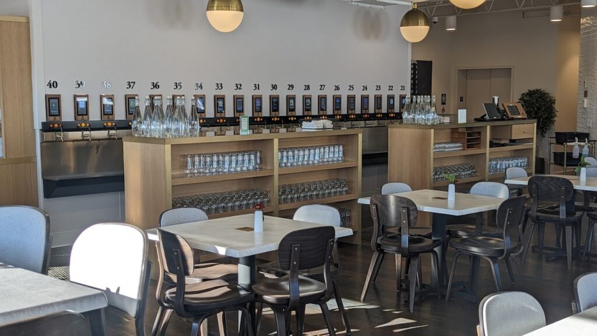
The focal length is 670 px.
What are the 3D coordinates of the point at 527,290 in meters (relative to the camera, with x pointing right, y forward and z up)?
(1.93, 5.66, -1.03)

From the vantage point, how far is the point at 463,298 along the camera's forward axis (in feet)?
17.7

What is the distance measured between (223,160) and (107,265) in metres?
3.33

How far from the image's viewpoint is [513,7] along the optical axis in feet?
49.3

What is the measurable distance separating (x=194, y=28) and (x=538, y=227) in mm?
4871

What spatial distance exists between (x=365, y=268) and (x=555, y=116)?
10.2 metres

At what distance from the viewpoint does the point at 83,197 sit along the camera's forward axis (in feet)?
24.6

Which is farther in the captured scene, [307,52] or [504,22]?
[504,22]

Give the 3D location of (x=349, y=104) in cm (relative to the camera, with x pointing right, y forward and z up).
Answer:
(83, 1094, 103)

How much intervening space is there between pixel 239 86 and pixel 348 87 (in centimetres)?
224

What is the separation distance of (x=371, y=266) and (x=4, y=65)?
177 inches

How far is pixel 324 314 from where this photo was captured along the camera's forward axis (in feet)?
13.4

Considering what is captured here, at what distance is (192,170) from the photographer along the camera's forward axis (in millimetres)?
6277

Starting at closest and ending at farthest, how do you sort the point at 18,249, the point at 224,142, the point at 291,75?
the point at 18,249
the point at 224,142
the point at 291,75

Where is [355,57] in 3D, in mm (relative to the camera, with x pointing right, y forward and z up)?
(933, 10938, 1795)

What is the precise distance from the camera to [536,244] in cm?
743

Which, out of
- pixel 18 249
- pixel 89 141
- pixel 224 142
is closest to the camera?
pixel 18 249

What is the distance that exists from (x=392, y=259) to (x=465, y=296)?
1421mm

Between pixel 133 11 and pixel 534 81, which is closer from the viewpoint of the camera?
pixel 133 11

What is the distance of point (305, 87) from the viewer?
404 inches

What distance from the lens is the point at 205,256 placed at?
250 inches

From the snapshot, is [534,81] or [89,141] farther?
[534,81]

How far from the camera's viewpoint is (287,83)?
32.8ft
